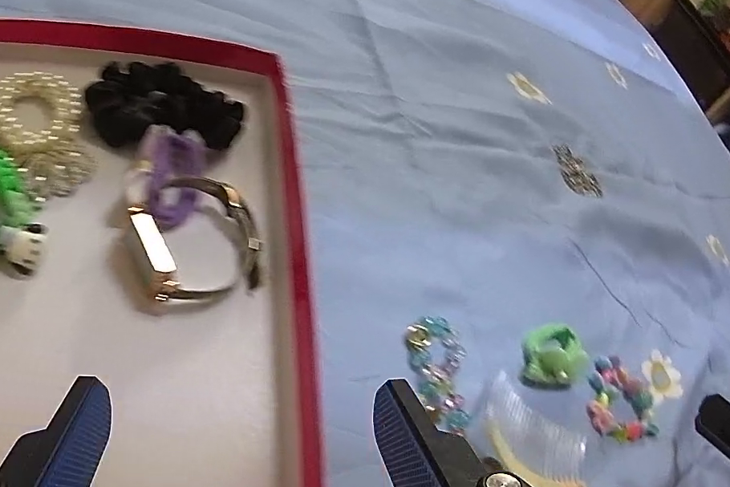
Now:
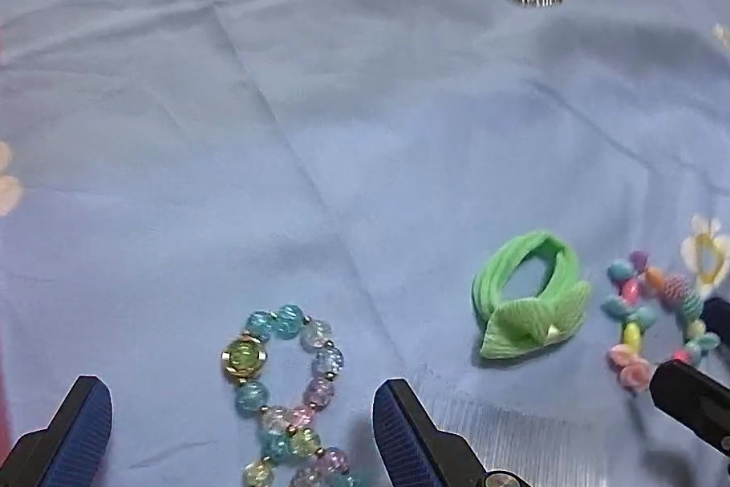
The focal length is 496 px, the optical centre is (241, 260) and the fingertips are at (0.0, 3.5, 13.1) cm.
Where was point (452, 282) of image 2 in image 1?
[515, 334]
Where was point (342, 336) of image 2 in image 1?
[463, 343]
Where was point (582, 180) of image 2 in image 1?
[588, 307]
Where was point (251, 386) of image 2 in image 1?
[422, 352]
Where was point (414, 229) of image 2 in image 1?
[500, 302]
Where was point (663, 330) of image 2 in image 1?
[622, 407]
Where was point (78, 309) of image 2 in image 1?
[332, 284]
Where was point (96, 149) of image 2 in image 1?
[338, 196]
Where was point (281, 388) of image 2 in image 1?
[434, 359]
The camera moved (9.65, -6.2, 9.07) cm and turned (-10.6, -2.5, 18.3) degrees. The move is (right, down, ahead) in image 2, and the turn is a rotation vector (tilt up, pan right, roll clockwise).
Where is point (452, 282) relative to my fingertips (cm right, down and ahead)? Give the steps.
Match in image 1: (515, 334)
Lens distortion: large, but it mostly cancels out here
Without the rotation = (515, 334) rotated by (10.6, 2.5, -18.3) degrees = (540, 148)
Disparity in y = 148 - 282 = -134 px
Pixels from centre = 148 - 260 = -112 px
Depth = (focal length × move down - pixels from centre × move ahead) / disparity = (496 × (-6.2) - (-112) × 9.07) / (-134) = (-3075.2 - (-1015.84)) / (-134) = -2059.36 / (-134) = 15.4 cm
Right of the camera ≈ 7.0 cm
Down from the camera ≈ 0.7 cm
Offset = (right, down, depth) - fingertips = (7.0, 0.7, 15.4) - (0.0, 3.5, 13.1) = (7.0, -2.8, 2.3) cm
Between the fingers? no
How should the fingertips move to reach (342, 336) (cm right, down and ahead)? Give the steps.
Match in image 1: (463, 343)
Lens distortion: large, but it mostly cancels out here
Without the rotation = (463, 343) rotated by (10.6, 2.5, -18.3) degrees = (490, 174)
Disparity in y = 174 - 336 = -162 px
Pixels from centre = 174 - 260 = -86 px
Depth = (focal length × move down - pixels from centre × move ahead) / disparity = (496 × (-6.2) - (-86) × 9.07) / (-162) = (-3075.2 - (-780.02)) / (-162) = -2295.18 / (-162) = 14.2 cm
Right of the camera = (x - centre x) × depth / focal length = (342 - 241) × 14.2 / 496 = 2.9 cm
Down from the camera = (y - centre y) × depth / focal length = (336 - 260) × 14.2 / 496 = 2.2 cm
Offset = (right, down, depth) - fingertips = (2.9, 2.2, 14.2) - (0.0, 3.5, 13.1) = (2.9, -1.3, 1.1) cm
Between the fingers? maybe
